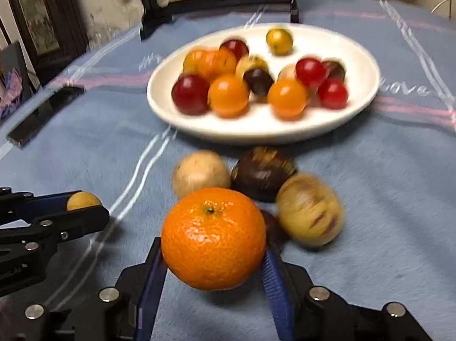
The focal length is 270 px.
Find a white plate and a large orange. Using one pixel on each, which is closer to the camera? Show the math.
White plate: pixel (366, 79), depth: about 22.9 cm
Large orange: pixel (215, 231), depth: about 9.8 cm
Compare the depths: 9.8 < 22.9
Answer: large orange
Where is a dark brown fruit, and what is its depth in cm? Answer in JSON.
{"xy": [260, 173], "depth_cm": 17.8}
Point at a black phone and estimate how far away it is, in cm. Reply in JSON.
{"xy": [28, 128], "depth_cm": 35.4}
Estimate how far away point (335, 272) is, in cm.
14.1
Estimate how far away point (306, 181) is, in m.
0.15
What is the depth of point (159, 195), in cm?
21.2
